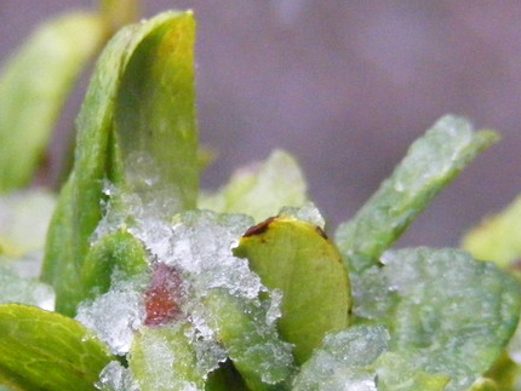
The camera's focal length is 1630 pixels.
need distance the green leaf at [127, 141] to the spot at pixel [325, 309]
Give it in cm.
1.8cm
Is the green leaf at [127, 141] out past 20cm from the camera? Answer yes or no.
no
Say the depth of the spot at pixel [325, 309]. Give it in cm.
10.1cm
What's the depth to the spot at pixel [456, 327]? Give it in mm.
105mm
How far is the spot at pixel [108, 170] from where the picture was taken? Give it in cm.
10.6cm
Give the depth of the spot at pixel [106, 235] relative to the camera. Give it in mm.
104mm
